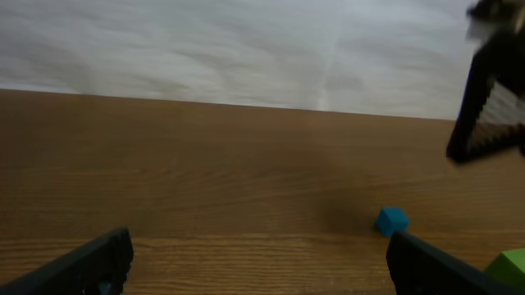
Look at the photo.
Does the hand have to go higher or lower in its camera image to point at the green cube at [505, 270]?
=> down
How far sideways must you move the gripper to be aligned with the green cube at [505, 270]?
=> 20.1cm to the right
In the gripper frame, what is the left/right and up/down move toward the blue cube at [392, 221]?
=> 15.9cm to the right, 15.8cm down
